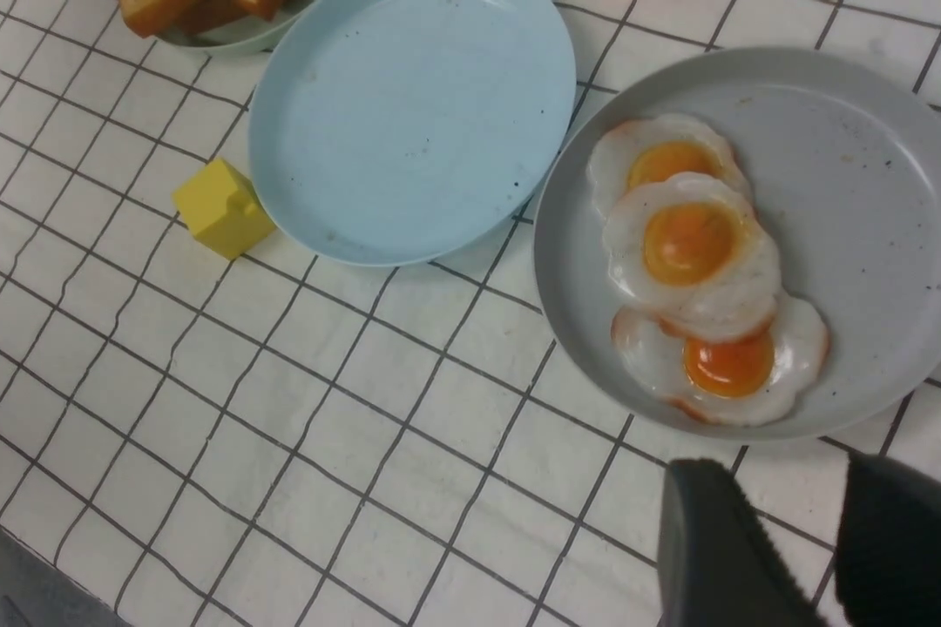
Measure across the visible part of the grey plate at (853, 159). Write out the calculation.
Actual size: about 18.4 cm
Opposite edges: (760, 48), (760, 440)
Size in pixels = 440 - 48 = 392 px
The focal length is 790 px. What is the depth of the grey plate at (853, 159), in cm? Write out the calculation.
Depth = focal length * actual size / size in pixels = 790 * 18.4 / 392 = 37.1 cm
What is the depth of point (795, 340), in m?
0.337
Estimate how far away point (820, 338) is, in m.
0.335
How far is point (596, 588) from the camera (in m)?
0.341
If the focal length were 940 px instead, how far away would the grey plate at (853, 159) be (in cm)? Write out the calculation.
Depth = focal length * actual size / size in pixels = 940 * 18.4 / 392 = 44.1 cm
